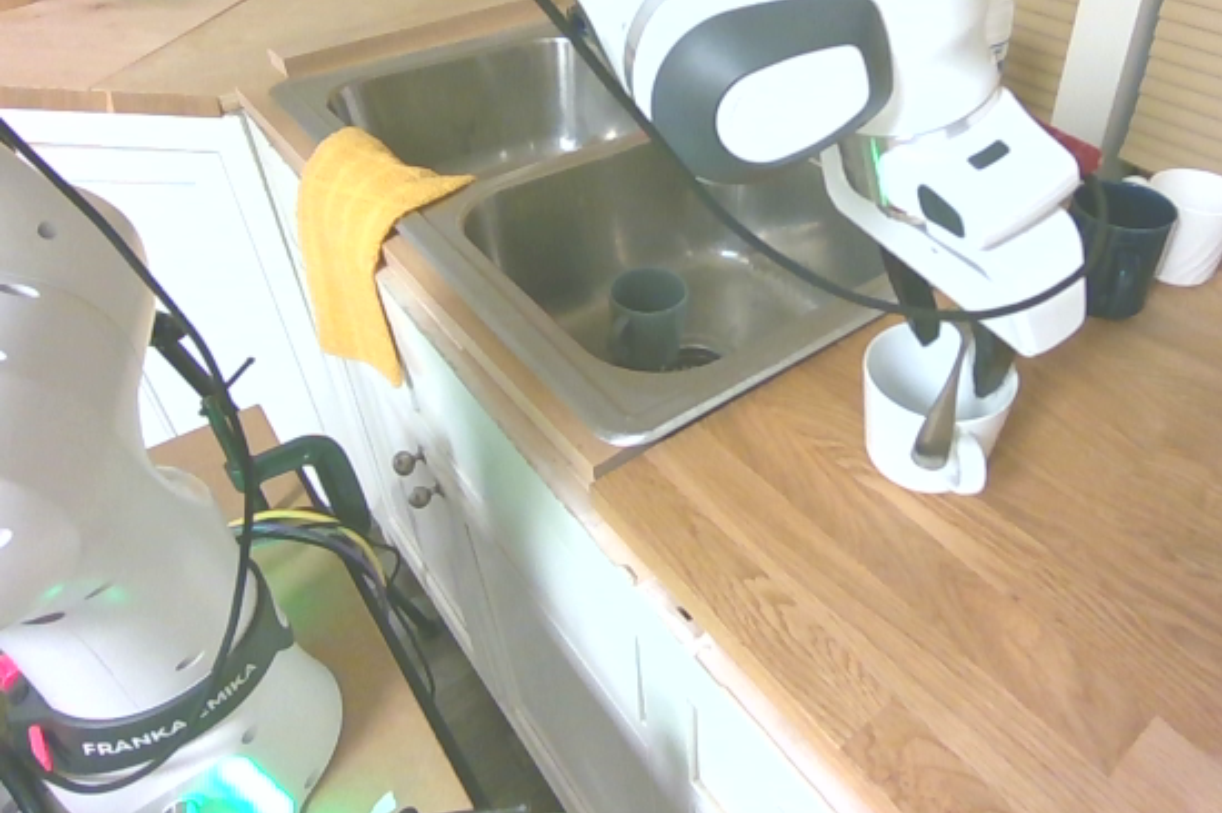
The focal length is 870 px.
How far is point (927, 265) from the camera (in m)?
0.50
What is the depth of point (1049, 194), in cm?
40.6
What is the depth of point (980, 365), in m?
0.53
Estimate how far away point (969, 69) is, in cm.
40.9
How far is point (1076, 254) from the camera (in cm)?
42.3
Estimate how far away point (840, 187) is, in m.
0.56
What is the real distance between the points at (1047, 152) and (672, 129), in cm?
18.1
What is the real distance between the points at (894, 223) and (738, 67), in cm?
19.4
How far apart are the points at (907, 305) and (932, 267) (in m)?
0.09
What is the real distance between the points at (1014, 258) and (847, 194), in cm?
16.2
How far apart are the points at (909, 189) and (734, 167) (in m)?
0.10
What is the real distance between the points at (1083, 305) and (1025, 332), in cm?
3.5
